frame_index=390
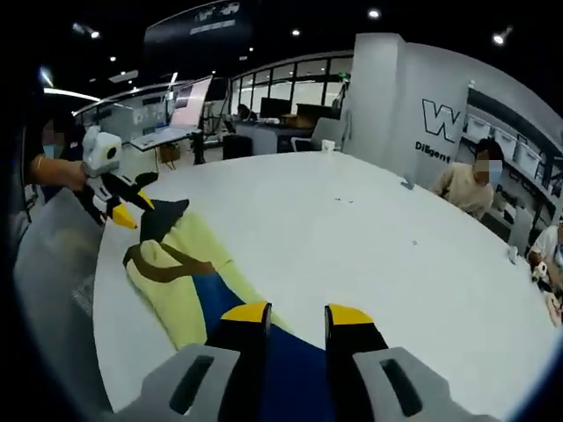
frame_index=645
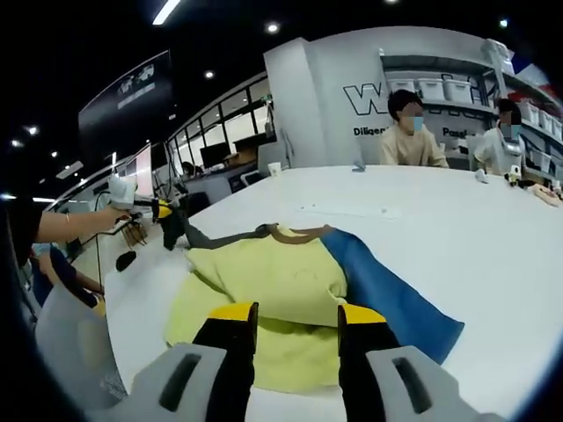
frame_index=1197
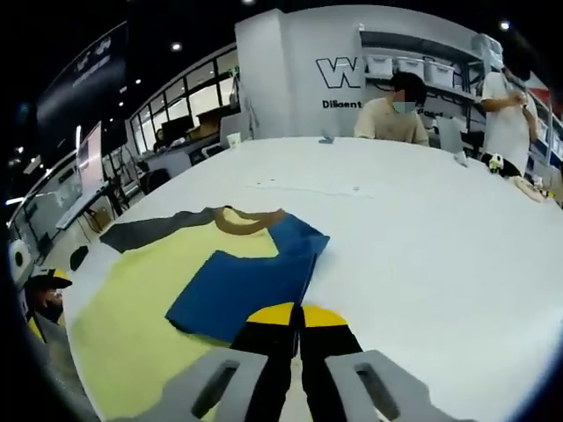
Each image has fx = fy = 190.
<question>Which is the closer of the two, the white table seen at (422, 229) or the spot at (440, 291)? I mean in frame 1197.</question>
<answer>the spot at (440, 291)</answer>
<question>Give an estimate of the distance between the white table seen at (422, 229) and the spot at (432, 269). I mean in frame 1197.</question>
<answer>roughly 8.4 cm</answer>
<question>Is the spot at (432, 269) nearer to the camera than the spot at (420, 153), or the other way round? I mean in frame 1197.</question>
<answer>the spot at (432, 269)</answer>
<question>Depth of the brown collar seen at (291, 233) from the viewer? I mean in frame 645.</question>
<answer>roughly 39.9 cm</answer>
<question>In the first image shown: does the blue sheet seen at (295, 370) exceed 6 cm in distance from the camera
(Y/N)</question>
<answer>Y</answer>
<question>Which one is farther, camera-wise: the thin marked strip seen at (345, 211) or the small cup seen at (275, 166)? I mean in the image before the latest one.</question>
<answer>the small cup</answer>
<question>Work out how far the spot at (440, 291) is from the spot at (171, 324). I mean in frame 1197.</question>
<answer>roughly 31.8 cm</answer>
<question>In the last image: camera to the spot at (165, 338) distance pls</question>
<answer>roughly 14.2 cm</answer>
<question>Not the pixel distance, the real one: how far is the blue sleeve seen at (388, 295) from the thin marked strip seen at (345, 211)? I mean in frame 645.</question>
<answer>roughly 28.8 cm</answer>
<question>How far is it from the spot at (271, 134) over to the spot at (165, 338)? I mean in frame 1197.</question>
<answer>roughly 262.6 cm</answer>
